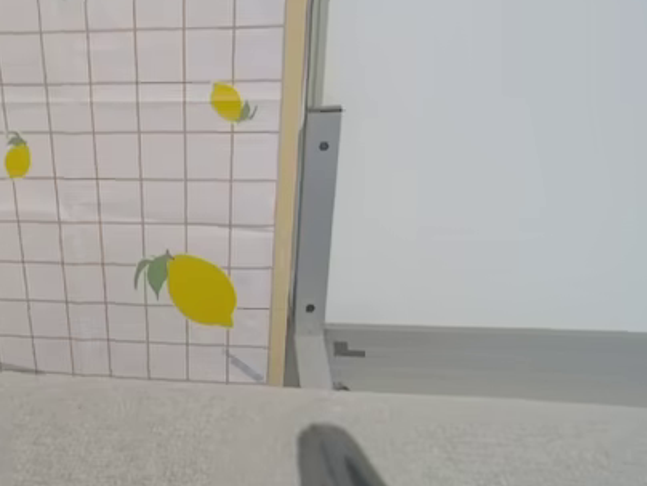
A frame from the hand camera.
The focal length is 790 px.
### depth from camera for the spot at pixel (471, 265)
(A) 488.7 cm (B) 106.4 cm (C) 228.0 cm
B

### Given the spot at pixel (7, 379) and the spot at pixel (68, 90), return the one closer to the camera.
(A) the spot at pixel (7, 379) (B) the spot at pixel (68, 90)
A

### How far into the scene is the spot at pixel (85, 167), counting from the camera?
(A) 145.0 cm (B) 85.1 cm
B

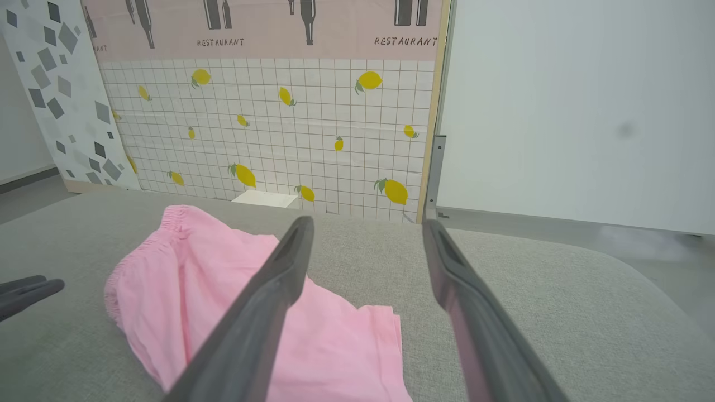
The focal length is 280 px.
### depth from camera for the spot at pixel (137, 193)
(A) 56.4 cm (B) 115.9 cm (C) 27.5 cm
A

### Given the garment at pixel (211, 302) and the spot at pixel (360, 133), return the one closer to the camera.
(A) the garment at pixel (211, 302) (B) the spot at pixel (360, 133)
A

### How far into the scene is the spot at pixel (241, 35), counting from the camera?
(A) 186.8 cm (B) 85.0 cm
B

